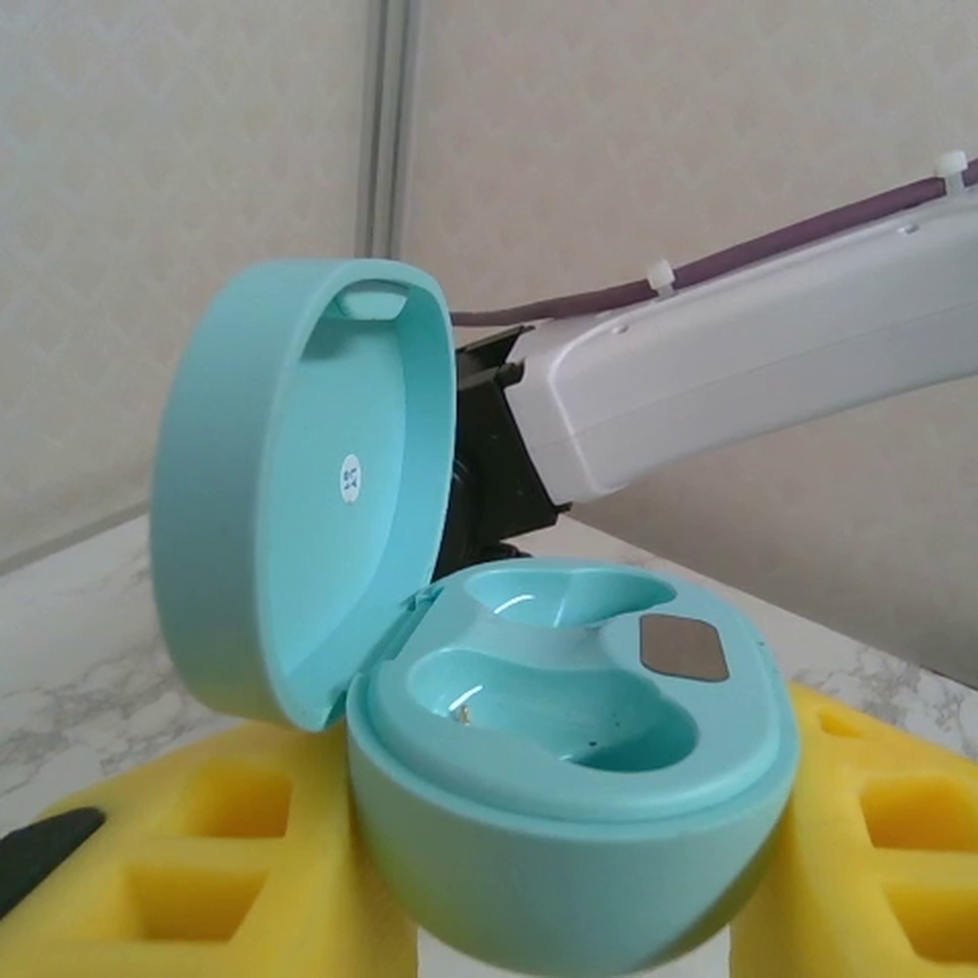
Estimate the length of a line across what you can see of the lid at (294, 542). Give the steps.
Physical size ≈ 4.2 cm
Edge pixels: (278, 719), (322, 261)
Apparent size = √((322 − 278)² + (719 − 261)²) = 460 px
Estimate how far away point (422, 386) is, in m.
0.11
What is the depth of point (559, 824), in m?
0.06
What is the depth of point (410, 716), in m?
0.07
